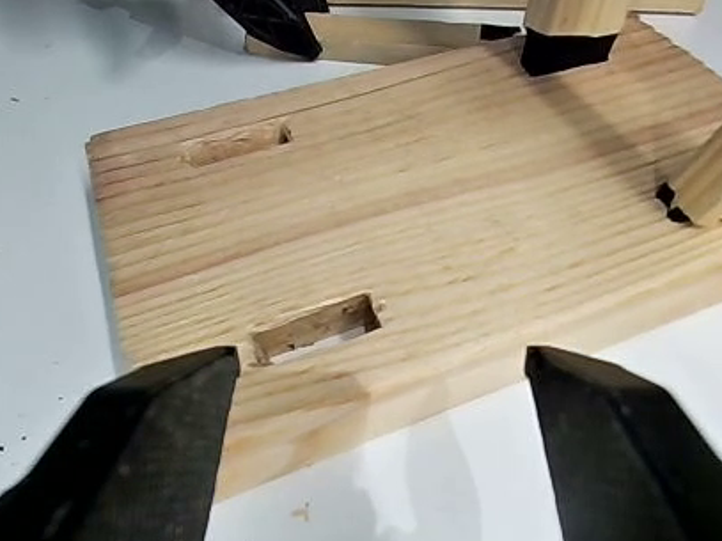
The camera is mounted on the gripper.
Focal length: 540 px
The camera sees the spot at pixel (428,394) at a depth of 6 in.
In this image, the depth of the spot at pixel (15,243) is roughly 8 in.
The spot at pixel (201,369) has a depth from the camera of 3 in.
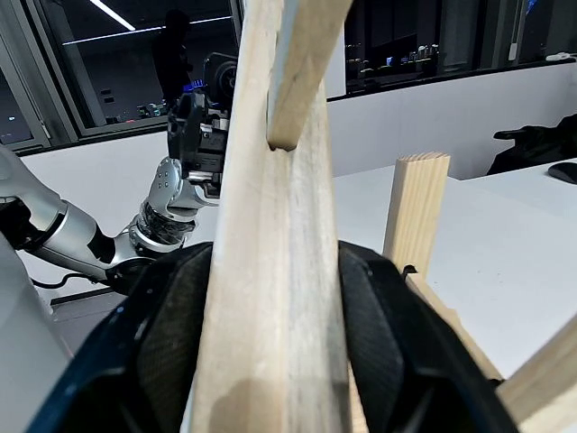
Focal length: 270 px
The camera sees the spot at pixel (88,271) at a depth of 14 in.
In this image, the depth of the spot at pixel (334,360) is roughly 3 in.
The spot at pixel (215,409) has a depth from the camera of 3 in.
